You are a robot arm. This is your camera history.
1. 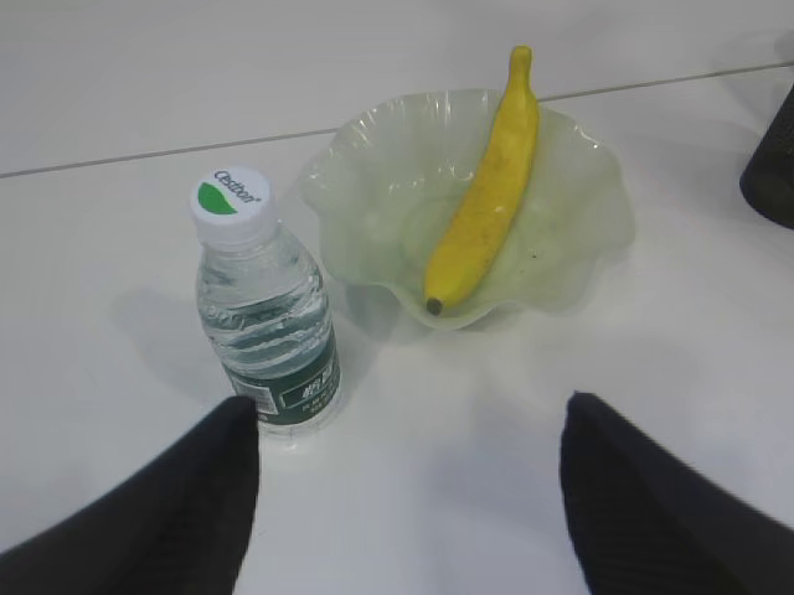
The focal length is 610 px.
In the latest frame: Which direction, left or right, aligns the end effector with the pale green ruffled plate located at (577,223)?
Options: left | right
right
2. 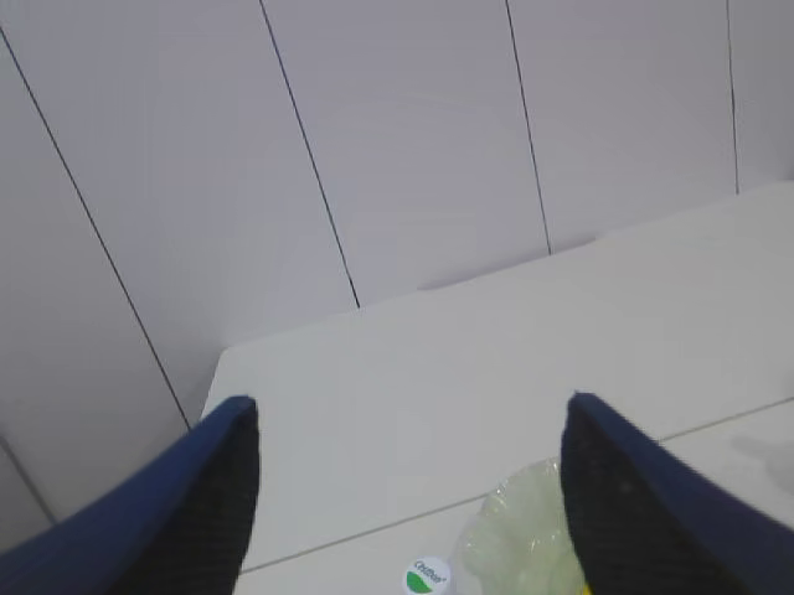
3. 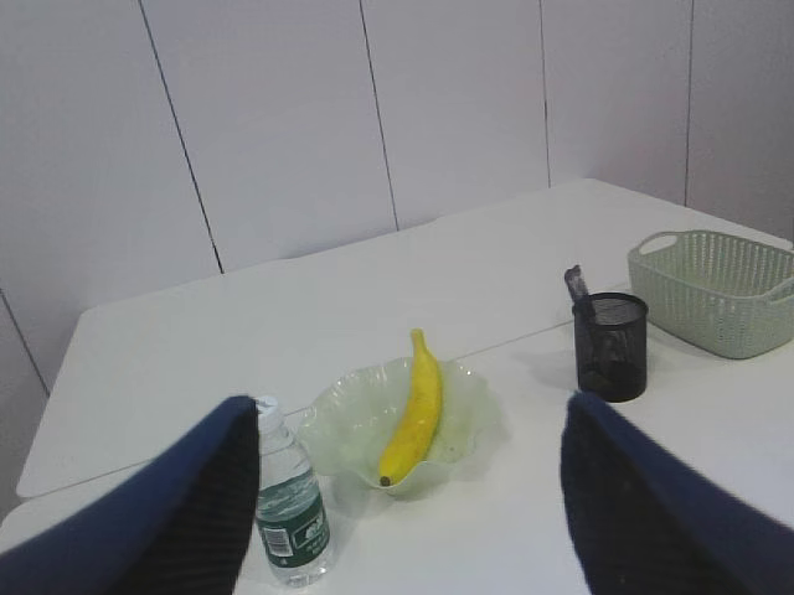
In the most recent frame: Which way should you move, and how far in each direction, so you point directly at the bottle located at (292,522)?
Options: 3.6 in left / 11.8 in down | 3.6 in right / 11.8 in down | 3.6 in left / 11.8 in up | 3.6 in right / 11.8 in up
3.6 in left / 11.8 in down
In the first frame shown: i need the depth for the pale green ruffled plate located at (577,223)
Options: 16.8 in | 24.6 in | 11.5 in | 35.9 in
16.8 in
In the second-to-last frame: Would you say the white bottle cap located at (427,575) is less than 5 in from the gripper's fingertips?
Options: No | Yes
No
